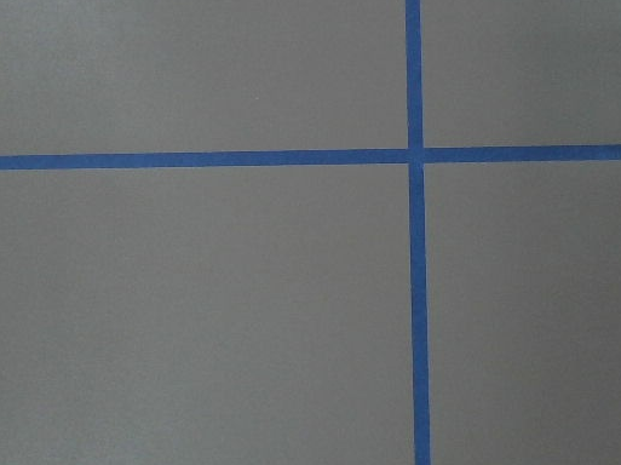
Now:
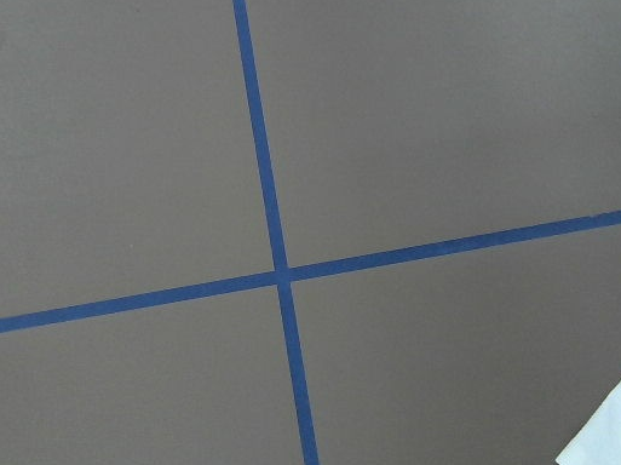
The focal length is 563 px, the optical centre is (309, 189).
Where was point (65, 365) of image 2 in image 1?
[178, 210]
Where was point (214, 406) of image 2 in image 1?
[325, 277]
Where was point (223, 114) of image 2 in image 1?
out of view
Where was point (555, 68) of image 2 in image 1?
out of view
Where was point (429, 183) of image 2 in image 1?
[600, 76]
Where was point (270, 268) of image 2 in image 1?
[404, 145]
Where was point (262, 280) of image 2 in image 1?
[392, 156]
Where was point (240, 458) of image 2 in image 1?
[345, 333]
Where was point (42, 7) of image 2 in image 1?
out of view
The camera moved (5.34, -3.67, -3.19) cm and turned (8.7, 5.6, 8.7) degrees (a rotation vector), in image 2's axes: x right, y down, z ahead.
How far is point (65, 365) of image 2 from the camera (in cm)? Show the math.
Same point in image 1: (178, 210)
Lens distortion: small
Corrected for the turn = (178, 210) rotated by (-8.7, -5.6, -8.7) degrees = (127, 323)
Parallax in x = 127 - 65 = 62 px
Pixels from centre = 127 - 309 = -182 px
Depth = (focal length × move right - pixels from centre × move ahead) / parallax = (563 × 5.34 - (-182) × (-3.19)) / 62 = (3006.42 - 580.58) / 62 = 2425.84 / 62 = 39.1 cm
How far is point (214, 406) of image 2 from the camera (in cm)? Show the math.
Same point in image 1: (325, 277)
Lens distortion: small
Corrected for the turn = (325, 277) rotated by (-8.7, -5.6, -8.7) degrees = (290, 368)
Parallax in x = 290 - 214 = 76 px
Pixels from centre = 290 - 309 = -19 px
Depth = (focal length × move right - pixels from centre × move ahead) / parallax = (563 × 5.34 - (-19) × (-3.19)) / 76 = (3006.42 - 60.61) / 76 = 2945.81 / 76 = 38.8 cm
